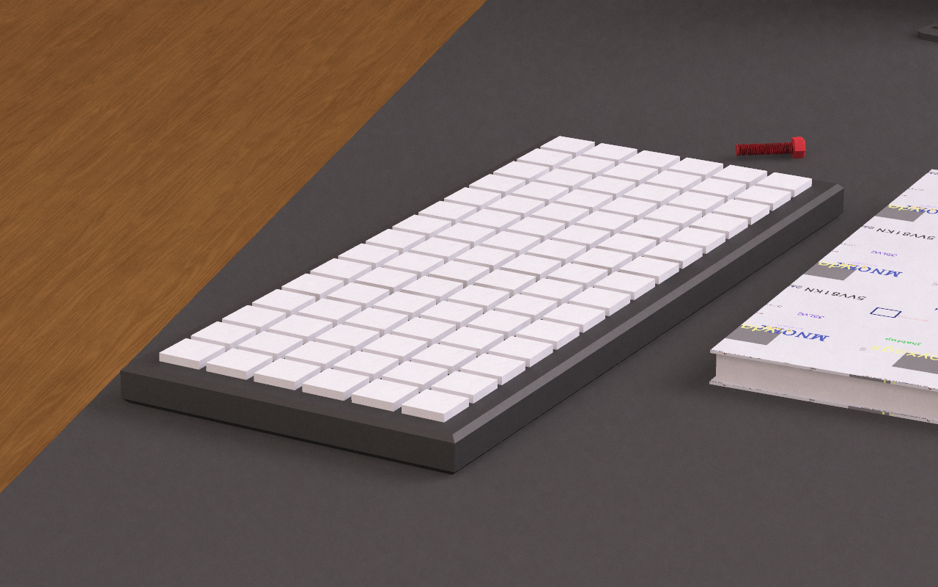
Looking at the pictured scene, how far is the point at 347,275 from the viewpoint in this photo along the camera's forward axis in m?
1.27

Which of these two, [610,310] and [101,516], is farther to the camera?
[610,310]

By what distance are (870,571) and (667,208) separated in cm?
29.7

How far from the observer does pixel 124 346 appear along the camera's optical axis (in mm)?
3311

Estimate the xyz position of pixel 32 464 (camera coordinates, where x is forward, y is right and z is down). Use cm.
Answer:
(114.8, -14.1, 5.5)

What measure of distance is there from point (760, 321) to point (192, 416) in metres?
0.20

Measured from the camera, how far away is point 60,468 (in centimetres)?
114.4

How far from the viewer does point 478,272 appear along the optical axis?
1.27 m

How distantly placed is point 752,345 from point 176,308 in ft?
7.31

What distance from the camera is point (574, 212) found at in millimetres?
1334

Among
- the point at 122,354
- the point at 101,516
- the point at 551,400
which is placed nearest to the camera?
the point at 101,516

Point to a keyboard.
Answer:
[484,302]

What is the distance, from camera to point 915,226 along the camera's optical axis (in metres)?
1.33

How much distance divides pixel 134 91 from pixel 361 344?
292.1 cm

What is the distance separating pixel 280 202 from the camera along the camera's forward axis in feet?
12.18

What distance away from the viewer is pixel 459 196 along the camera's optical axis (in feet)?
4.44

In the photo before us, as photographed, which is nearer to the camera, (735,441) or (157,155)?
(735,441)

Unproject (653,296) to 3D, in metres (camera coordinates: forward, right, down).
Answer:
(1.256, 0.065, 0.001)
